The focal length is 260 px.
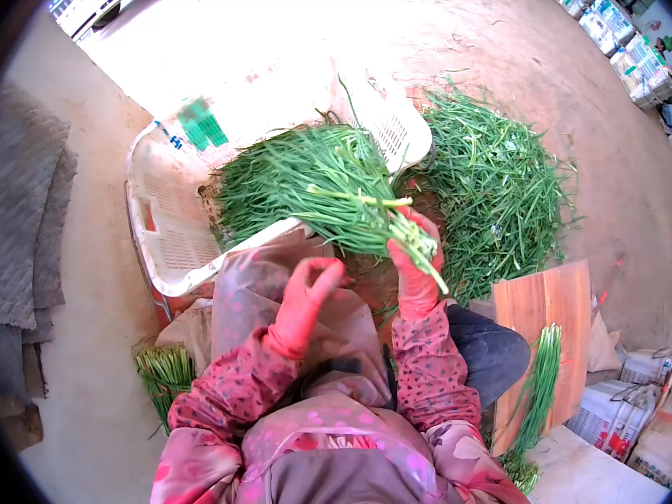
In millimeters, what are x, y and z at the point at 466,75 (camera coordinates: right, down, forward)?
(596, -844, 892)

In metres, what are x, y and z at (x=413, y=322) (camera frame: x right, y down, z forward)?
(0.107, 0.098, 0.338)

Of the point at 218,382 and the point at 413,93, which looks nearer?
the point at 218,382

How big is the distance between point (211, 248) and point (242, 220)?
13.5cm

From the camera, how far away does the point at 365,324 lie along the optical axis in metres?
0.602

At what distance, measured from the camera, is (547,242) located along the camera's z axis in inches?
29.89

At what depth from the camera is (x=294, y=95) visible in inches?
28.08

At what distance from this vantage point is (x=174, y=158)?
0.668m

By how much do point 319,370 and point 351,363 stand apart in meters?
0.096

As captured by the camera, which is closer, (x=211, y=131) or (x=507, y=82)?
(x=211, y=131)

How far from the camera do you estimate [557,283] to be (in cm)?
49.8

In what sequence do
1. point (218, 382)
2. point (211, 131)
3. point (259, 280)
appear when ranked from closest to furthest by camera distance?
point (218, 382), point (259, 280), point (211, 131)

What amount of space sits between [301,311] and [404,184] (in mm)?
648

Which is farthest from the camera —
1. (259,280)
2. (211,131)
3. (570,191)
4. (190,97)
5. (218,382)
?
(570,191)

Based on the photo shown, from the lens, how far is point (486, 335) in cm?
41.4

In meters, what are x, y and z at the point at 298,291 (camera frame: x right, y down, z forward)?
(-0.047, 0.050, 0.322)

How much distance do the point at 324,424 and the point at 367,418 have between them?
4.7 centimetres

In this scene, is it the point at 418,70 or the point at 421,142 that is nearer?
the point at 421,142

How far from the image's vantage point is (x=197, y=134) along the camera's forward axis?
638 mm

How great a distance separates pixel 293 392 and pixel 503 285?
0.513 metres

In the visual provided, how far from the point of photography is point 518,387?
1.600 ft

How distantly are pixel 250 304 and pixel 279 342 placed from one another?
0.346 feet

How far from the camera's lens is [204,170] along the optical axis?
31.29 inches
